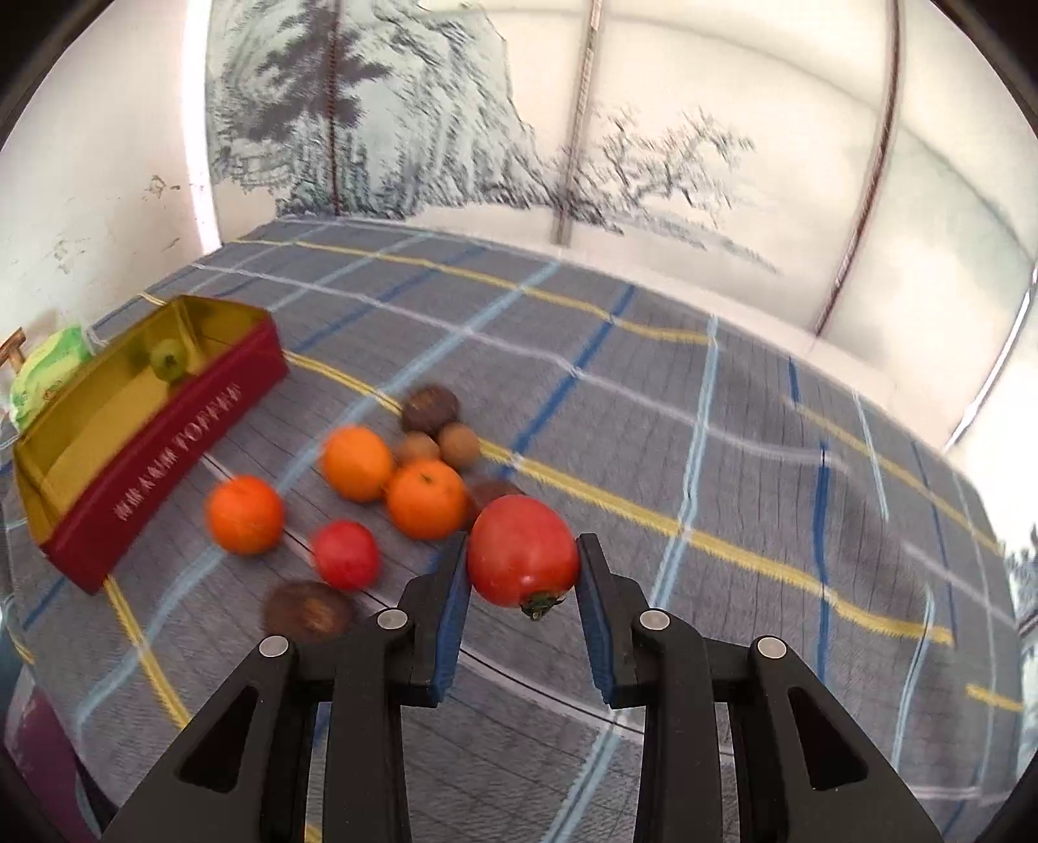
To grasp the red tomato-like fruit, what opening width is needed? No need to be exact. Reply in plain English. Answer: Roughly 0.03 meters.
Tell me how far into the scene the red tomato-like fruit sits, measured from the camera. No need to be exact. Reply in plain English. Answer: 0.10 meters from the camera.
